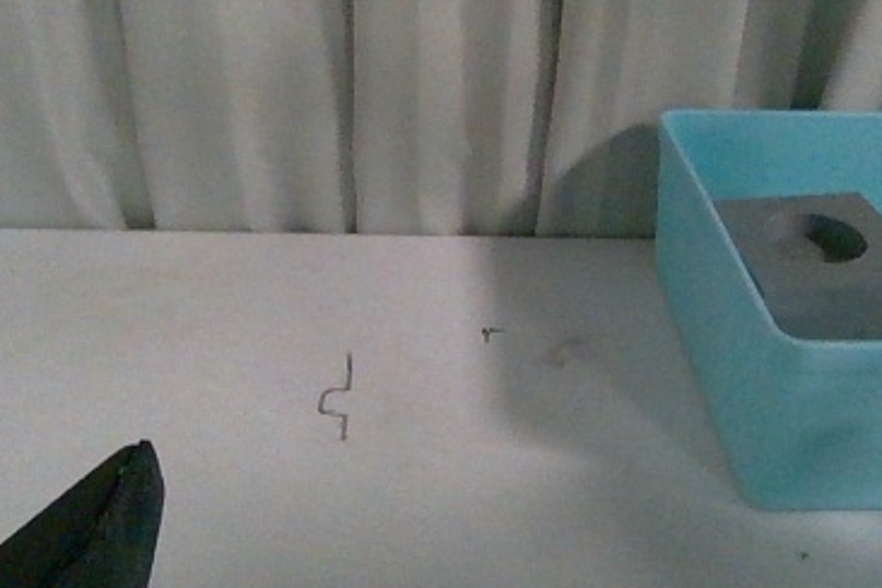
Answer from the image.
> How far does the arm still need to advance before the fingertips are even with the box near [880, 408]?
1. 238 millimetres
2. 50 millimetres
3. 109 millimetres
1.
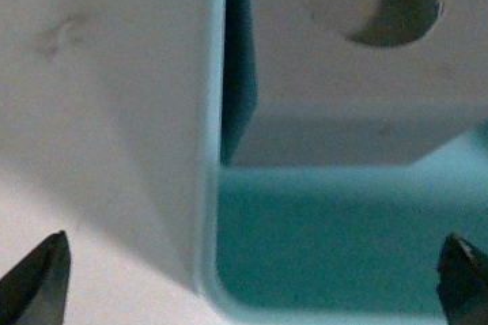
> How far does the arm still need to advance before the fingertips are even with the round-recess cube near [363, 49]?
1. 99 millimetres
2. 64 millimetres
1.
